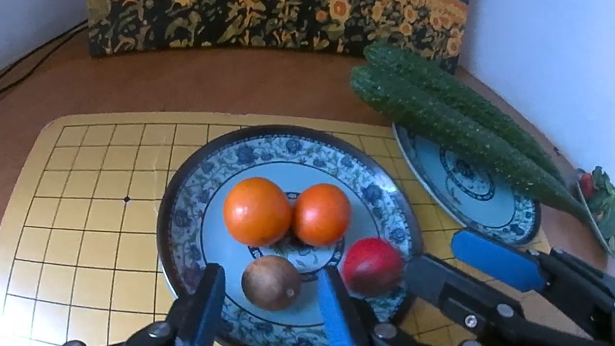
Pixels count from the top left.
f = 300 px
Operator: How far should the jaws open to grab the brown fruit seen at (269, 280)?
Robot: Roughly 2.5 cm.
Operator: distance from camera to the red fruit seen at (373, 266)?
Robot: Roughly 13.2 cm.
Operator: Could you tell me how far apart the brown fruit seen at (269, 280) and the red fruit seen at (373, 266) really are?
Robot: Roughly 4.9 cm.
